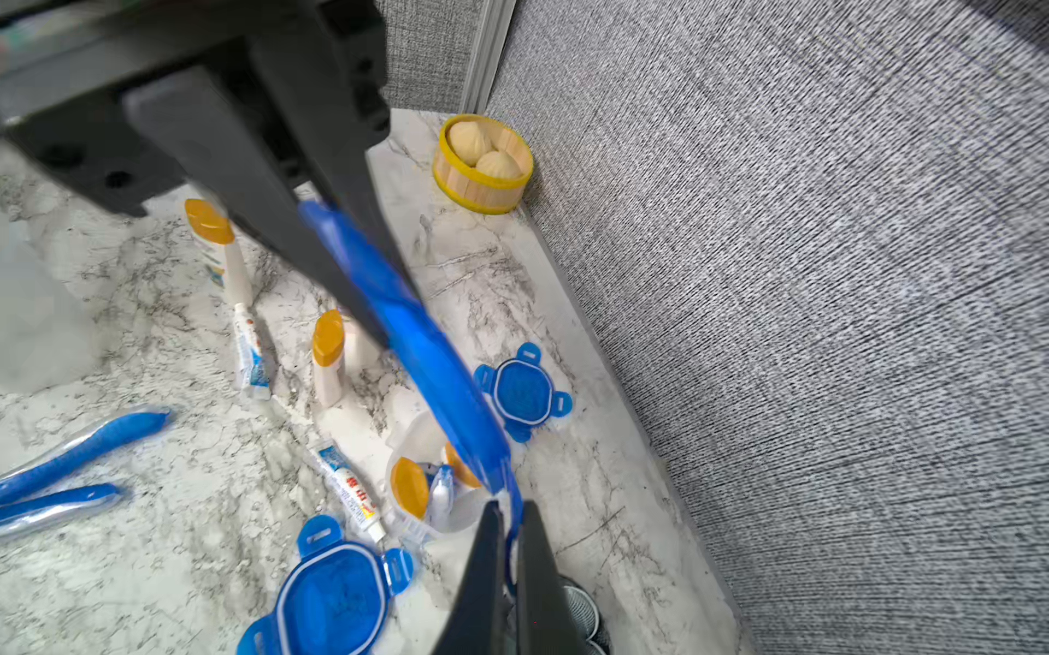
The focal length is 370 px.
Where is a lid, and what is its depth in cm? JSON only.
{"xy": [329, 335], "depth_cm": 30.0}
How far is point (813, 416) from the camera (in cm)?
33.6
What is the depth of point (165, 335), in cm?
36.5
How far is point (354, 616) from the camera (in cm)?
30.6
